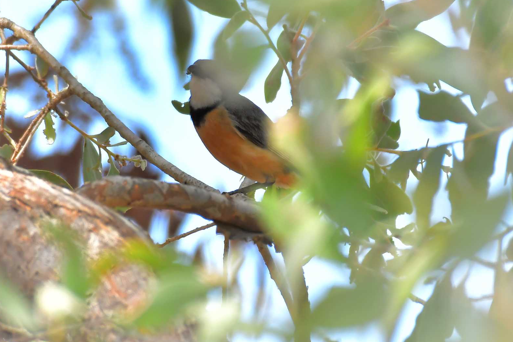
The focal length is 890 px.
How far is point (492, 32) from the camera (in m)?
0.450
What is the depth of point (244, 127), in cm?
82.9
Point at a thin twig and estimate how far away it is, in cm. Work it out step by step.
Position in the image: (276, 275)
Edge pixels: (259, 241), (294, 311)
Span in pixels = √((294 − 259)² + (311 − 241)²) = 78 px
Actual span ≈ 5.3 cm
Depth = focal length × actual span / span in pixels = 890 × 5.3 / 78 = 60.5 cm
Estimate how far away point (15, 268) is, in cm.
47.8
